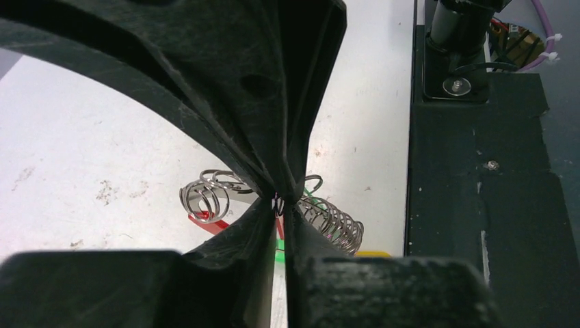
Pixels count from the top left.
depth check: the spot at (x=364, y=75) vs the spot at (x=326, y=261), which is farther
(A) the spot at (x=326, y=261)
(B) the spot at (x=364, y=75)

(B) the spot at (x=364, y=75)

depth check: the spot at (x=66, y=230) vs the spot at (x=202, y=42), which is farther
(A) the spot at (x=202, y=42)
(B) the spot at (x=66, y=230)

(B) the spot at (x=66, y=230)

depth check: the spot at (x=120, y=202) vs the spot at (x=221, y=134), which is farther
(A) the spot at (x=221, y=134)
(B) the spot at (x=120, y=202)

(B) the spot at (x=120, y=202)

i need the depth for the spot at (x=354, y=193)
(A) 7.5 in
(B) 19.8 in
(C) 32.0 in
(D) 12.2 in

(D) 12.2 in

